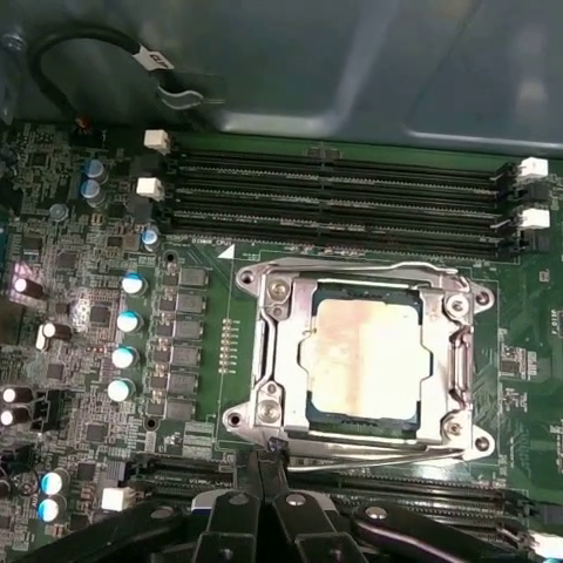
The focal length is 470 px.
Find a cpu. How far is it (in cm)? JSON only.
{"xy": [367, 358], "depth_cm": 17.5}
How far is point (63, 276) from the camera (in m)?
0.19
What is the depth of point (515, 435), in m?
0.18
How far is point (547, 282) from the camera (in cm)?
18.7
